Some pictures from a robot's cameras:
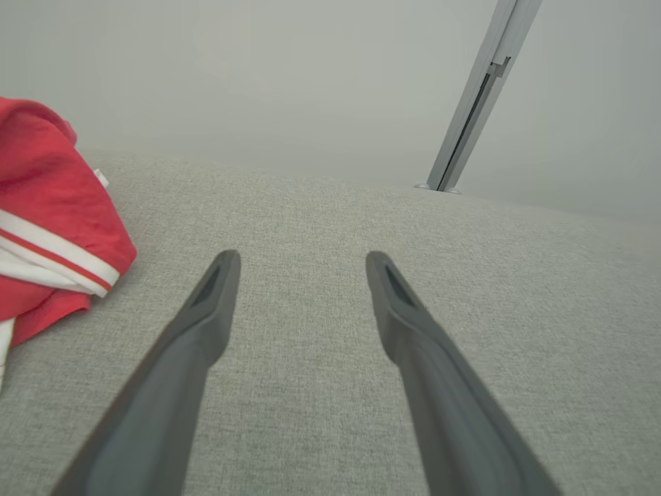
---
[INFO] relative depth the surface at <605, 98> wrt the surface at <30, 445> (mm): 488
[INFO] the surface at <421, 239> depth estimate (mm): 310
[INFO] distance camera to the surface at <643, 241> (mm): 393
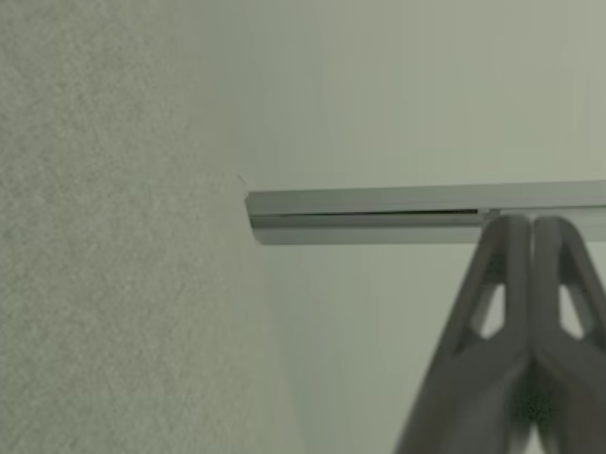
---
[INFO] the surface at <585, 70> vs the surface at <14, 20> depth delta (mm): 376
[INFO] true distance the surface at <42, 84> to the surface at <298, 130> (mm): 479
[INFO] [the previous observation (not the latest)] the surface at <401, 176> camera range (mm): 718
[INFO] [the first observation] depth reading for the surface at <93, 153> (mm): 351
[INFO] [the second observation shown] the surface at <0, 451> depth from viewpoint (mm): 251
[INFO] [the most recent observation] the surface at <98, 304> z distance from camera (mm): 298
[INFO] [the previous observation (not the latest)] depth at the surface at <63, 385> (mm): 157
